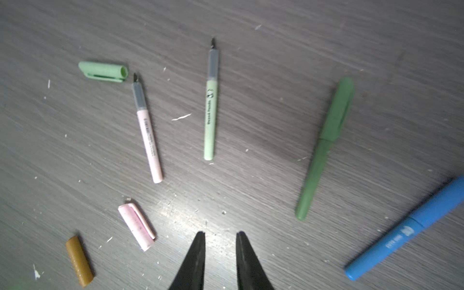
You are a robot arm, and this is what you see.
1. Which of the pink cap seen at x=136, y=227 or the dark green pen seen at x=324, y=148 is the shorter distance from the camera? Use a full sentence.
For the pink cap seen at x=136, y=227 versus the dark green pen seen at x=324, y=148, closer to the camera is the dark green pen.
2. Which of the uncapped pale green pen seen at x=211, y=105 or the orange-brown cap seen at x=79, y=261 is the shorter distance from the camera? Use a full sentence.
For the uncapped pale green pen seen at x=211, y=105 versus the orange-brown cap seen at x=79, y=261, closer to the camera is the uncapped pale green pen.
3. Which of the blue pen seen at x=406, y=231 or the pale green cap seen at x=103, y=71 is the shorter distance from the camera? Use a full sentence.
For the blue pen seen at x=406, y=231 versus the pale green cap seen at x=103, y=71, closer to the camera is the blue pen.
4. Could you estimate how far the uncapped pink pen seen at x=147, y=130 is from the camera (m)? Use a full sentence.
In camera coordinates, the uncapped pink pen seen at x=147, y=130 has a depth of 0.186m.
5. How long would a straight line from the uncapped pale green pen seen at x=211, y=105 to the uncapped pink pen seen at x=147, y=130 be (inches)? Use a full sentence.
The distance separating the uncapped pale green pen seen at x=211, y=105 and the uncapped pink pen seen at x=147, y=130 is roughly 3.1in.
